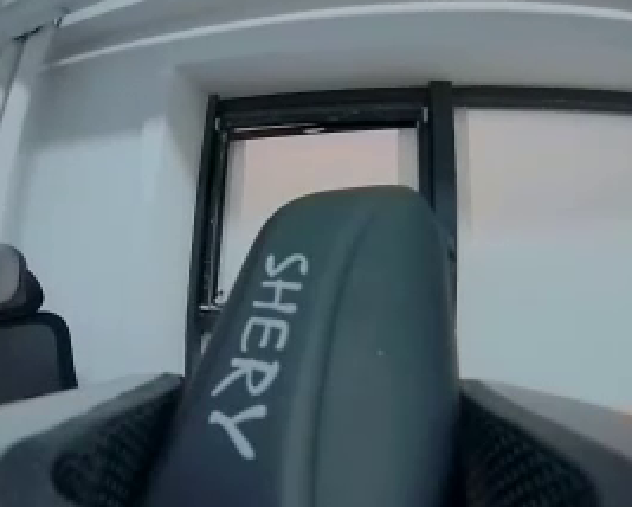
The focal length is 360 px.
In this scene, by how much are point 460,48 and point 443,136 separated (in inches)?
11.94

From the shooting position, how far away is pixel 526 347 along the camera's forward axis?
1.142m

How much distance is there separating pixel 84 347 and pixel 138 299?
319mm

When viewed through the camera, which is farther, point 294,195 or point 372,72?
point 294,195

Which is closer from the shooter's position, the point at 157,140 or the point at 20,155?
the point at 157,140

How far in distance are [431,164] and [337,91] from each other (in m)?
0.469

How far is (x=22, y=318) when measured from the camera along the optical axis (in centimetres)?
86.3

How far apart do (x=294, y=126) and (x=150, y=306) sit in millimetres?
844

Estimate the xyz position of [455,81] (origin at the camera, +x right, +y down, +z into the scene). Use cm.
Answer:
(52.0, -62.4, 116.8)

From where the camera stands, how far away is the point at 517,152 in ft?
3.859

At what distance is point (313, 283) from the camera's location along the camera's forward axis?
81 millimetres

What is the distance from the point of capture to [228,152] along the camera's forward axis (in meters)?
1.399

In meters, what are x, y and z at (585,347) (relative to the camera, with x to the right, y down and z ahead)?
(0.953, 0.358, 1.095)

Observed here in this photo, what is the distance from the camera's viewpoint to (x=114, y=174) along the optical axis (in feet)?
3.854

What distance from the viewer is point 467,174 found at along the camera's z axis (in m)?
1.214

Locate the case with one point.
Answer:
(316, 477)

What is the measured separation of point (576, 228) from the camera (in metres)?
1.119
